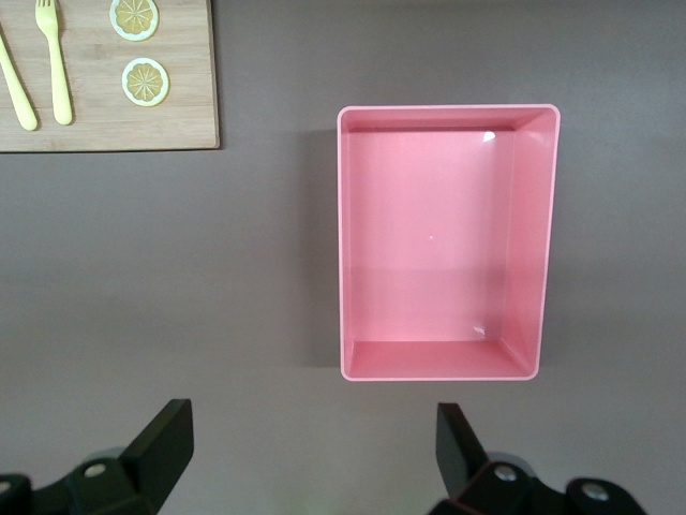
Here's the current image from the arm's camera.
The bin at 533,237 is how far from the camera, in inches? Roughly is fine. Approximately 20 in
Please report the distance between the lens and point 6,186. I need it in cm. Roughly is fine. Approximately 57 cm
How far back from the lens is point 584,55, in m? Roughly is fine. Approximately 0.52 m
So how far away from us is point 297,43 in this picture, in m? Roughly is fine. Approximately 0.52 m
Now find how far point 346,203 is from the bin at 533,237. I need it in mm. Approximately 232 mm
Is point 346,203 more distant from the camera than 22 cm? Yes
